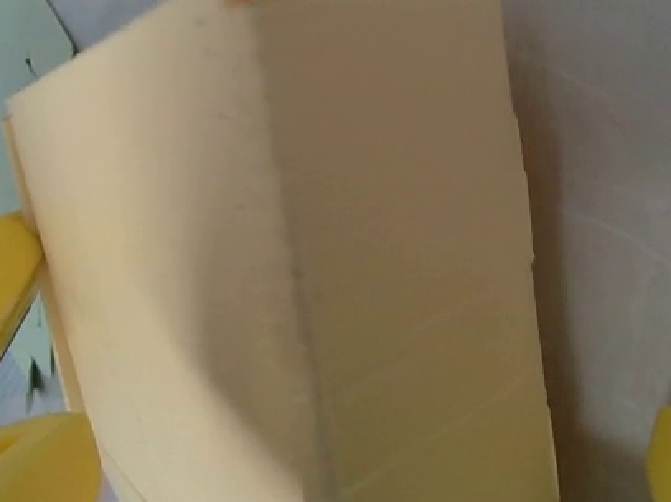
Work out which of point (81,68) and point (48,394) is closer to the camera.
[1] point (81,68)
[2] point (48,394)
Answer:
[1] point (81,68)
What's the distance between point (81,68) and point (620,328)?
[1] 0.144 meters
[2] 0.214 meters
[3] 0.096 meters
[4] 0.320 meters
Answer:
[3] 0.096 meters
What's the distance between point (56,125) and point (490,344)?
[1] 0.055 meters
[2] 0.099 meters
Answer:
[2] 0.099 meters
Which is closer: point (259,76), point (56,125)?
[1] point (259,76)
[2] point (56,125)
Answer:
[1] point (259,76)
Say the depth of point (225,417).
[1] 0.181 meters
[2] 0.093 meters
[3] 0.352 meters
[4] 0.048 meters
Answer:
[2] 0.093 meters
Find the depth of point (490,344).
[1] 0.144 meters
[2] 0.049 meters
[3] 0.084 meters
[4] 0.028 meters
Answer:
[3] 0.084 meters
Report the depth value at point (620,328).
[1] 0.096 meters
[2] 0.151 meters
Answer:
[1] 0.096 meters
